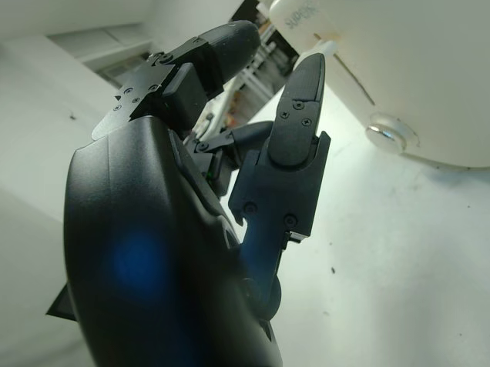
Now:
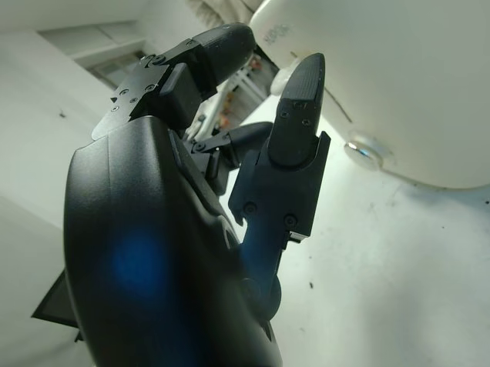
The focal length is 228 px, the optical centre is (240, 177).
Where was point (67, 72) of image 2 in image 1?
[76, 75]
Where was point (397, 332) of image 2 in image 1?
[426, 310]
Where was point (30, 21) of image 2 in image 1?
[39, 25]
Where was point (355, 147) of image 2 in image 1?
[378, 129]
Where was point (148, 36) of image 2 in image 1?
[154, 38]
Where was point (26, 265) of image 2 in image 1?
[40, 264]
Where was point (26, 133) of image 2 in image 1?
[38, 135]
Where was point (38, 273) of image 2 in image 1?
[52, 272]
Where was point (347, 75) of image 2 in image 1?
[373, 54]
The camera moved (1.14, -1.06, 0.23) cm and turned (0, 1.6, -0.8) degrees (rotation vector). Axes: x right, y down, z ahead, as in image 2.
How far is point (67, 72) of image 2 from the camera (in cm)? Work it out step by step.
Same point in image 1: (76, 75)
Lens distortion: small
With the camera's turn undone = (76, 75) rotated by (0, -1.6, 0.8) degrees = (68, 71)
Parallax in x = 68 − 67 = 1 px, too small to triangulate
Depth ≈ 190.7 cm
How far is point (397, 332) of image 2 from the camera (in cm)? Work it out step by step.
Same point in image 1: (426, 310)
Lens distortion: small
With the camera's turn undone = (426, 310) rotated by (0, -1.6, 0.8) degrees = (414, 310)
Parallax in y = 310 − 332 = -22 px
Pixels from centre = 310 − 177 = 133 px
Depth = (focal length × move down − pixels from centre × move ahead) / parallax = (228 × (-1.06) − 133 × 0.23) / (-22) = (-241.68 − 30.59) / (-22) = -272.27 / (-22) = 12.4 cm
